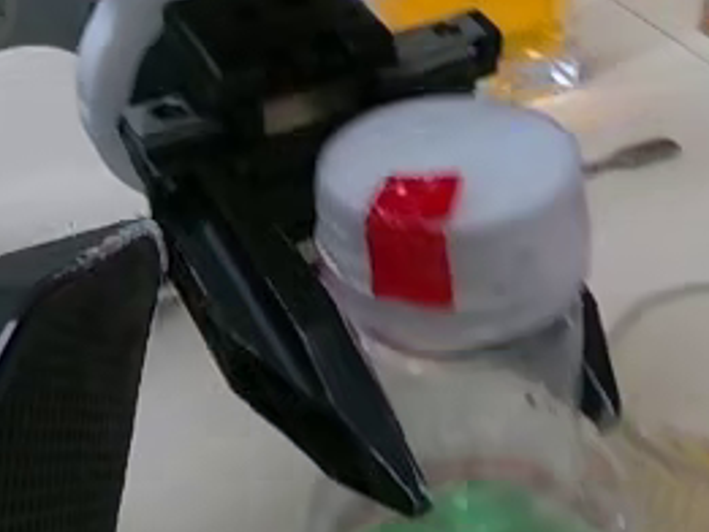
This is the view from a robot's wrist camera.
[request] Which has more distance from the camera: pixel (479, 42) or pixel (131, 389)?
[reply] pixel (479, 42)
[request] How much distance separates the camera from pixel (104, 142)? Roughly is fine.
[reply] 25 centimeters
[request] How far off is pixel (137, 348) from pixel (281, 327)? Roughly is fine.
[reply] 8 centimeters
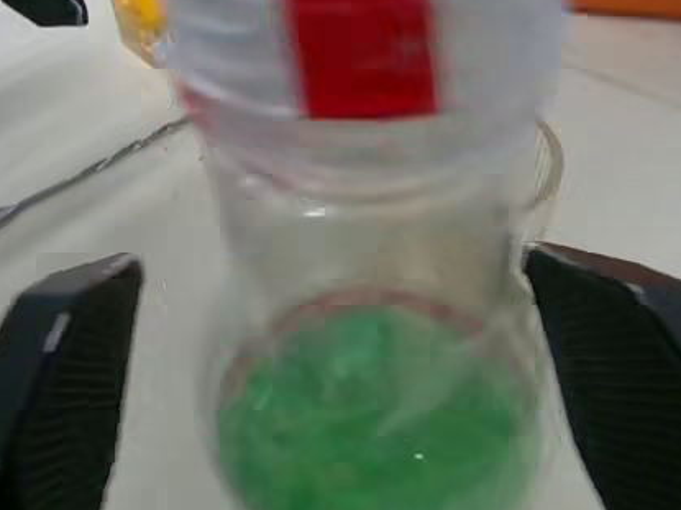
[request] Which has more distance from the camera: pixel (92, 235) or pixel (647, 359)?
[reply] pixel (92, 235)
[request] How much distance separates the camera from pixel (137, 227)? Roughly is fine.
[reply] 30 centimeters
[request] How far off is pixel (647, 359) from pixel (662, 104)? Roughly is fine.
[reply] 34 centimeters
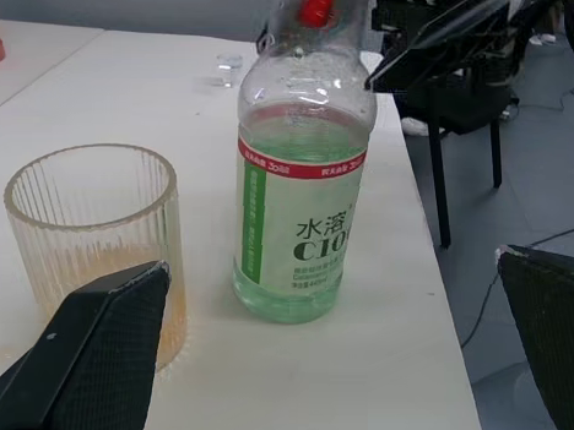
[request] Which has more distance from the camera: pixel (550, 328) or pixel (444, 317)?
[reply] pixel (444, 317)
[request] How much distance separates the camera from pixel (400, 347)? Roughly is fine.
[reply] 26 centimeters
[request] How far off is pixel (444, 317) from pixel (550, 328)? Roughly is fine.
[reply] 21 centimeters
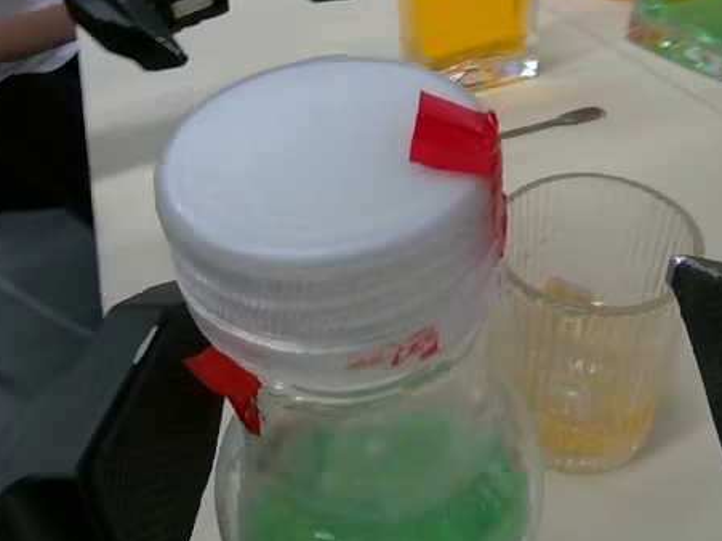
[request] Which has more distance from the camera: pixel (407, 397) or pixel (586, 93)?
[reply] pixel (586, 93)
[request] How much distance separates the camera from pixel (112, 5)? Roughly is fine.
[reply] 24 centimeters
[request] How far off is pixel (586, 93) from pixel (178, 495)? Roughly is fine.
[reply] 43 centimeters
